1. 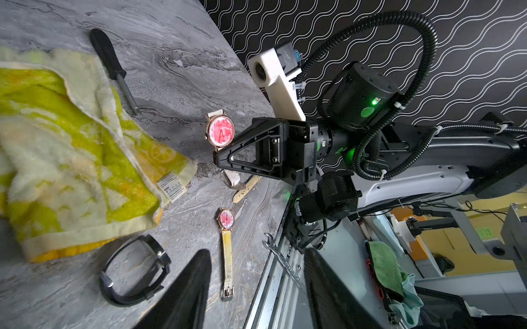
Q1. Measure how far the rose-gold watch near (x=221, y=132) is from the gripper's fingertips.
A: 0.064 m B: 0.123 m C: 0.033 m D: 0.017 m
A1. B

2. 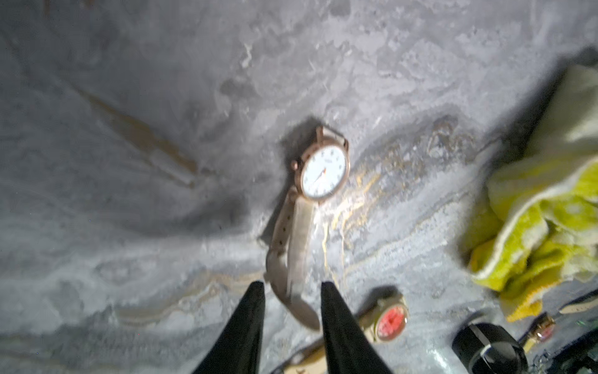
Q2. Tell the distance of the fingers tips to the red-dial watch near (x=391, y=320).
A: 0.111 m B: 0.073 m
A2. A

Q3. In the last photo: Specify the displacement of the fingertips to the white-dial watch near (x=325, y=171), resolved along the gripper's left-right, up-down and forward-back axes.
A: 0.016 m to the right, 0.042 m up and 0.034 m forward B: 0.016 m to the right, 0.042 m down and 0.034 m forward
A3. A

